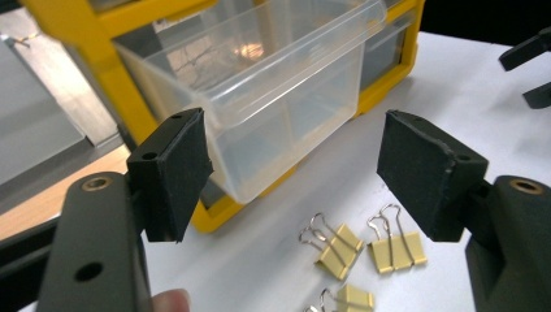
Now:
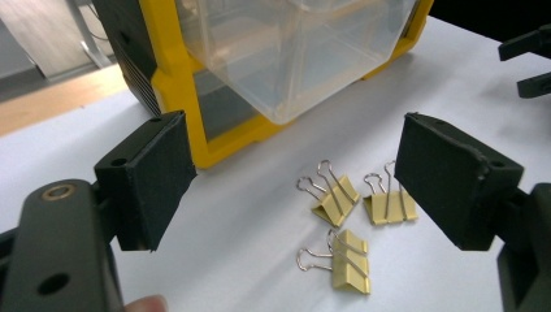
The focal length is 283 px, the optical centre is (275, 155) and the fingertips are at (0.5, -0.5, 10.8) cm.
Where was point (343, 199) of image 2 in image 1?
[344, 249]
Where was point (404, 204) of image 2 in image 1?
[409, 248]
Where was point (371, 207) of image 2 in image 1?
[373, 255]
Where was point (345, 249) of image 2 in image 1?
[345, 308]
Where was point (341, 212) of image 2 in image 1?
[343, 264]
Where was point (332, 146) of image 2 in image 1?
[333, 190]
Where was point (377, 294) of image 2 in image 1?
out of view
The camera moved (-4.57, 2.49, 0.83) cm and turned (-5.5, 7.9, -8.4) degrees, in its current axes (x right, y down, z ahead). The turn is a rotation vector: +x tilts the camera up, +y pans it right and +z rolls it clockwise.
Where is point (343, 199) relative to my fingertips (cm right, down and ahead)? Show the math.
Same point in image 1: (344, 249)
Lens distortion: small
Corrected for the turn = (344, 249) rotated by (5.5, -7.9, 8.4) degrees = (291, 224)
Shift in x = 291 - 343 = -52 px
Pixels from centre = 291 - 275 = 16 px
Depth = (focal length × move right - pixels from centre × move ahead) / shift = (283 × (-4.57) - 16 × 0.83) / (-52) = (-1293.31 - 13.28) / (-52) = -1306.59 / (-52) = 25.1 cm
Right of the camera = (x - centre x) × depth / focal length = (343 - 275) × 25.1 / 283 = 6.0 cm
Down from the camera = (y - centre y) × depth / focal length = (199 - 155) × 25.1 / 283 = 3.9 cm
From the fingertips = (right, down, depth) - fingertips = (6.0, 3.9, 25.1) - (0.5, -0.5, 10.8) = (5.5, 4.4, 14.3) cm
Is that point where the fingertips would close? no
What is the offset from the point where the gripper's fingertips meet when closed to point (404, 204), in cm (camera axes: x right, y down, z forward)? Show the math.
Same point in image 1: (409, 248)
Lens distortion: small
Corrected for the turn = (409, 248) rotated by (5.5, -7.9, 8.4) degrees = (349, 229)
Shift in x = 349 - 404 = -55 px
Pixels from centre = 349 - 275 = 74 px
Depth = (focal length × move right - pixels from centre × move ahead) / shift = (283 × (-4.57) - 74 × 0.83) / (-55) = (-1293.31 - 61.42) / (-55) = -1354.73 / (-55) = 24.6 cm
Right of the camera = (x - centre x) × depth / focal length = (404 - 275) × 24.6 / 283 = 11.2 cm
Down from the camera = (y - centre y) × depth / focal length = (204 - 155) × 24.6 / 283 = 4.3 cm
From the fingertips = (right, down, depth) - fingertips = (11.2, 4.3, 24.6) - (0.5, -0.5, 10.8) = (10.7, 4.8, 13.8) cm
Is that point where the fingertips would close? no
